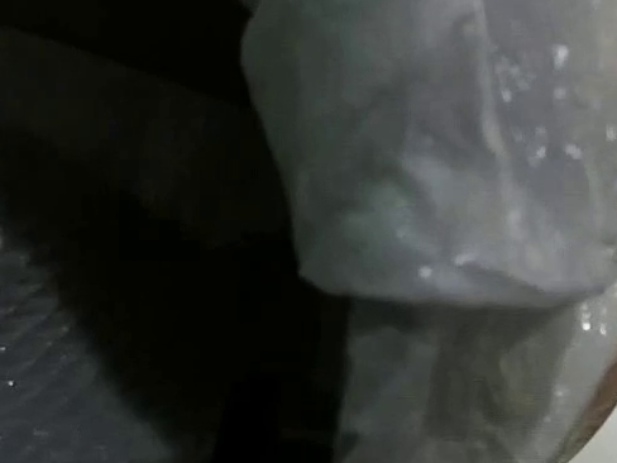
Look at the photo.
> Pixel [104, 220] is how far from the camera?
Estimated at 37.5 cm.
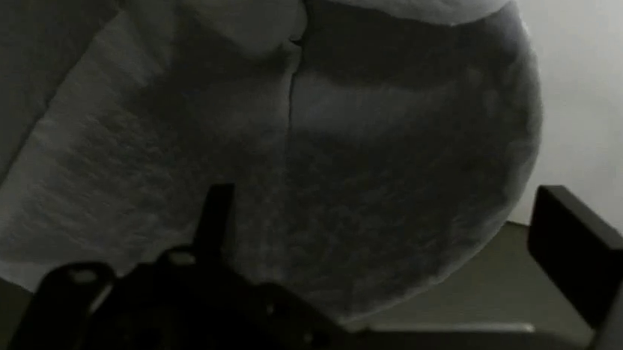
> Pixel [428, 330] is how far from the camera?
Estimated at 10.0 cm.
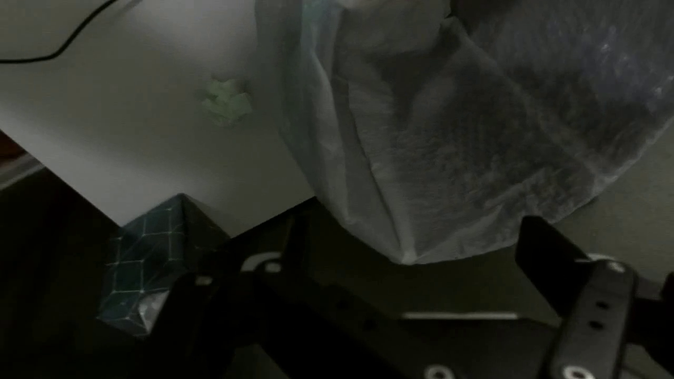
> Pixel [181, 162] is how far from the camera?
Estimated at 47.8 cm.
